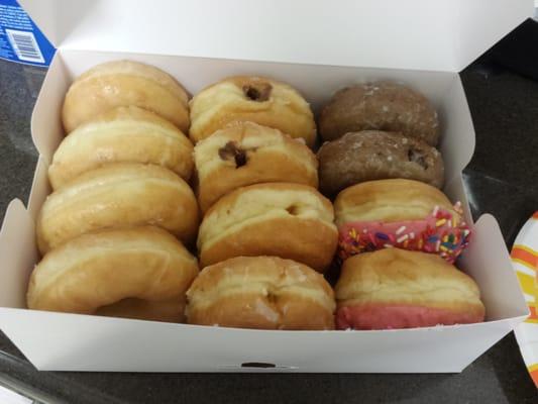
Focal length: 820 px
Query: Report the depth value at the spot at pixel (128,120). Give it in cm.
Result: 51.2 cm
Query: how far away is the glazed ring donut at pixel (116,275) from the spot at pixel (128,120)
Give it in cm.
Result: 10.9 cm
Query: What's the camera depth reading for the spot at pixel (92,246)? Give it in cm.
Result: 45.2 cm
Query: Say the depth of the glazed ring donut at pixel (116,275). Give it in cm.
Result: 45.1 cm
Query: What is the distance between the camera and the spot at pixel (382,313)? Give it in cm.
Result: 46.2 cm
Query: Quick check: how far is the spot at pixel (92,246) from the spot at pixel (382,313)? Give it in cm.
Result: 16.5 cm
Query: I want to know how far the spot at pixel (255,106) is from the camera. Give it in cm.
Result: 54.2 cm
